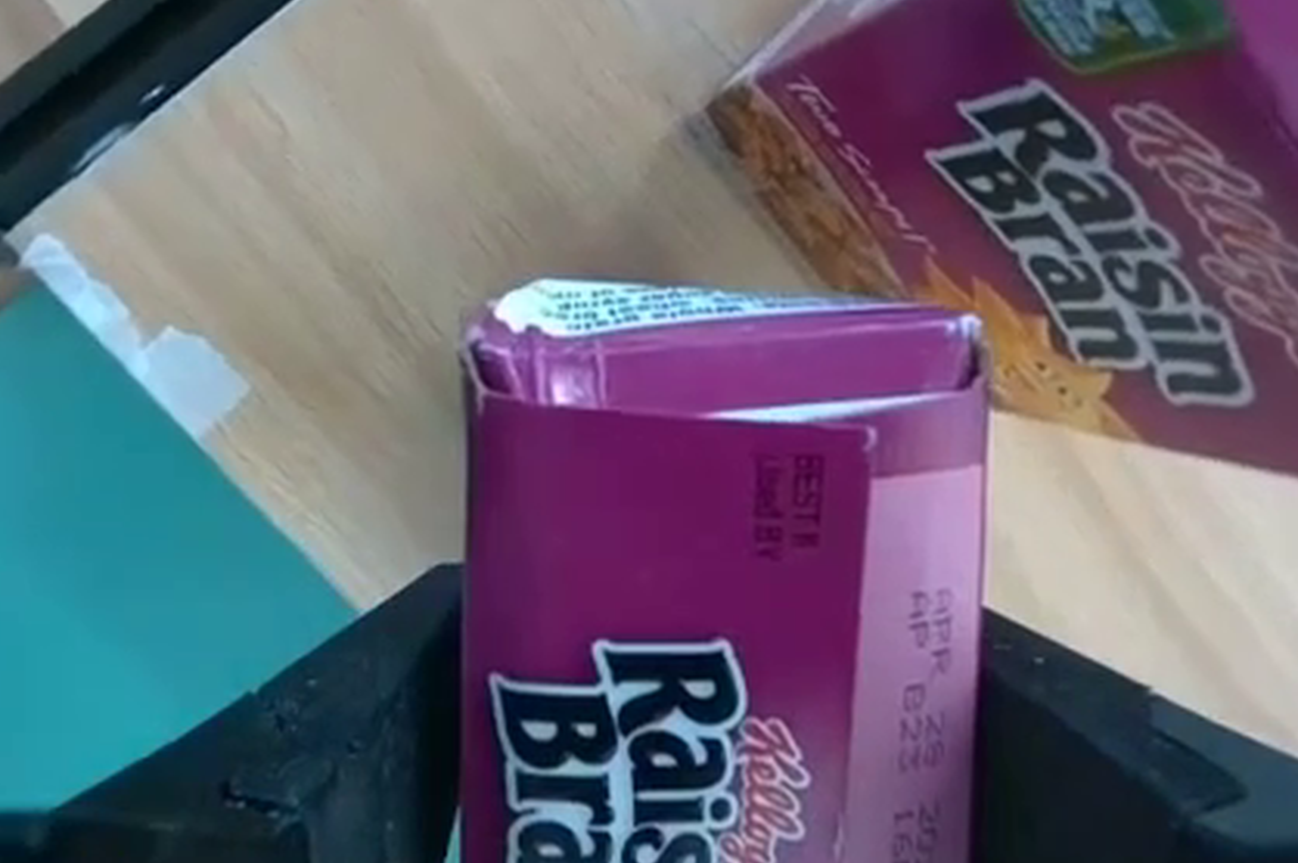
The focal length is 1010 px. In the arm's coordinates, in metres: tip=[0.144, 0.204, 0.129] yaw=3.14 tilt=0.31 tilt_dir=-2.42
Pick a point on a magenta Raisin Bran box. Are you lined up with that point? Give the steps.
Magenta Raisin Bran box: at (712, 641)
Where the gripper would land: (673, 607)
Error right in the image ≈ -0.010 m (measured in the arm's xy plane; from this camera angle, the point appears right of the landing spot)
Error up in the image ≈ 0.011 m (measured in the arm's xy plane; from this camera angle, the point appears below the landing spot)
Image right, in the arm's axes = (cos(yaw), sin(yaw)) = (cos(3.14), sin(3.14)) = (-1.000, 0.002)
Image up, in the arm's axes = (-sin(yaw), cos(yaw)) = (-0.002, -1.000)
Move = error right * image right + error up * image up = -0.010 * (-1.000, 0.002) + 0.011 * (-0.002, -1.000) = (0.010, -0.011) m
Goal = tip + move = (0.144, 0.204) + (0.010, -0.011) = (0.154, 0.193) m
Length of the move = sqrt(0.010^2 + (-0.011)^2) = 0.015 m
Lined up (within 0.02 m)? 0.015 < 0.02, so yes
